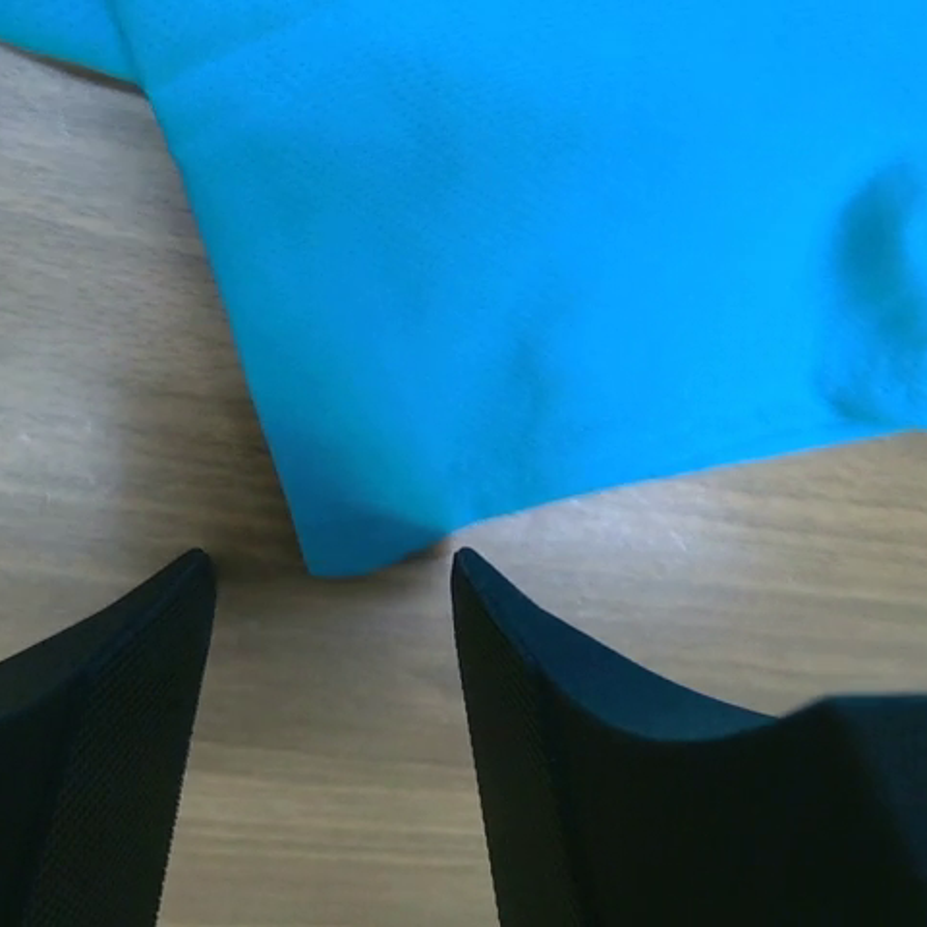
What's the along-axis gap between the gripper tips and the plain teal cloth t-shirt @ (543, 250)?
About 3.6 centimeters.
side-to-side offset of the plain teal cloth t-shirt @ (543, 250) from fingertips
Right by 4.0 centimeters.
